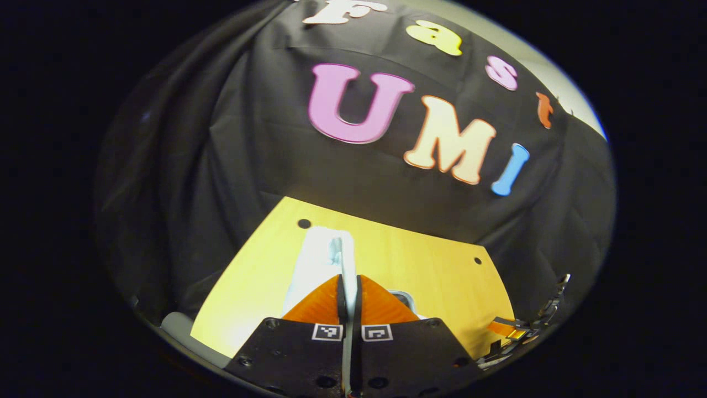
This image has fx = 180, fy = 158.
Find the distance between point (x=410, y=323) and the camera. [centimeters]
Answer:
About 6.1 centimeters
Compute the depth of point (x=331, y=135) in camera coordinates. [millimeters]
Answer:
About 550 millimeters
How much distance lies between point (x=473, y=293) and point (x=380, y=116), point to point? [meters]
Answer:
About 0.806 meters
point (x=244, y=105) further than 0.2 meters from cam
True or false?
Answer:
True
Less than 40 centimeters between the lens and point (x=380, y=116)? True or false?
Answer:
False
